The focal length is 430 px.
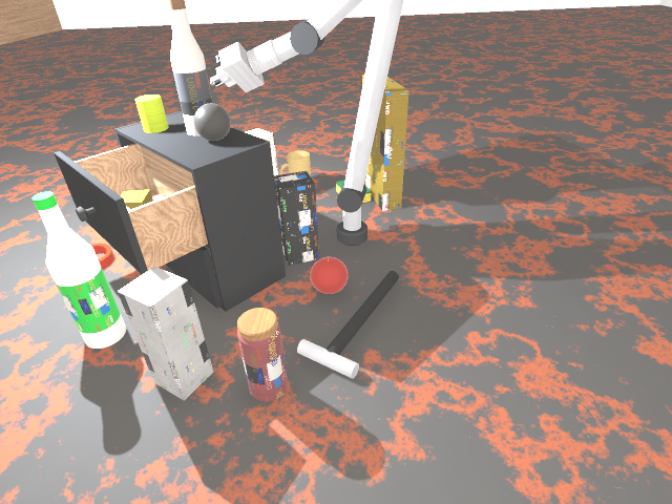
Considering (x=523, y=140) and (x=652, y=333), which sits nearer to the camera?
(x=652, y=333)

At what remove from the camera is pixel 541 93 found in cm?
206.2

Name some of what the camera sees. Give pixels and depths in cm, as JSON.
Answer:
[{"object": "jar", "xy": [263, 354], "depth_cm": 62.8}, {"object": "cylinder", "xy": [151, 113], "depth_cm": 83.7}, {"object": "bottle", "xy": [79, 278], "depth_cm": 71.2}, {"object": "box", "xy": [168, 331], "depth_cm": 62.5}]

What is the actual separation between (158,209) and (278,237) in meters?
0.272

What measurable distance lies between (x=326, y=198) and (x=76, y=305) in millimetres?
721

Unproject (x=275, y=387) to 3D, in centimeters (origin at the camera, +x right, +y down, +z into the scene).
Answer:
(-9.5, 21.3, 67.8)

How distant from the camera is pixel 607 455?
0.615 m

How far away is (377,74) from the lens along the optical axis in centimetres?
83.6

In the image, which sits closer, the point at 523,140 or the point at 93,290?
the point at 93,290

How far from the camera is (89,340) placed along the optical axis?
0.787 metres

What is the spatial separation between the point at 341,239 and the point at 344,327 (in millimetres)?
309

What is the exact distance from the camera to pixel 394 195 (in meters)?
1.177

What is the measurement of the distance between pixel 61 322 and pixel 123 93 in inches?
76.59

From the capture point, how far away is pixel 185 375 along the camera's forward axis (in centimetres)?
68.3

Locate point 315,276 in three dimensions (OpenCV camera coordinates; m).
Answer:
(-0.042, 0.050, 0.877)

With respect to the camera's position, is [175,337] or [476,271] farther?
[476,271]

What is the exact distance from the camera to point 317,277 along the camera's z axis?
874 mm

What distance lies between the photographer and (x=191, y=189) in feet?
2.381
